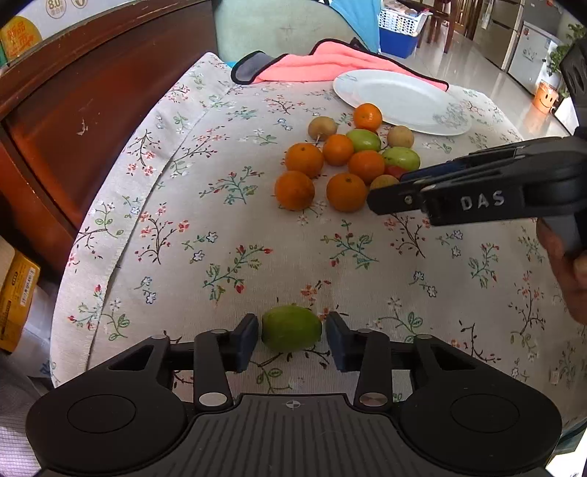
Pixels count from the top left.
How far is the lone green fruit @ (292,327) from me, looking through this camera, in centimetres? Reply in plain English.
The camera is 13.6 cm from the lone green fruit @ (292,327).
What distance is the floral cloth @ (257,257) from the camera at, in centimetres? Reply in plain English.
Depth: 19.5 cm.
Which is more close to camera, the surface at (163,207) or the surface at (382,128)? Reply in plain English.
The nearer one is the surface at (163,207).
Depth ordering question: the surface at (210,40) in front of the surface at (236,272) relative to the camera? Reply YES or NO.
NO
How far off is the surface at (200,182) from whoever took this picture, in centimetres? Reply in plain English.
Depth: 23.6 cm.
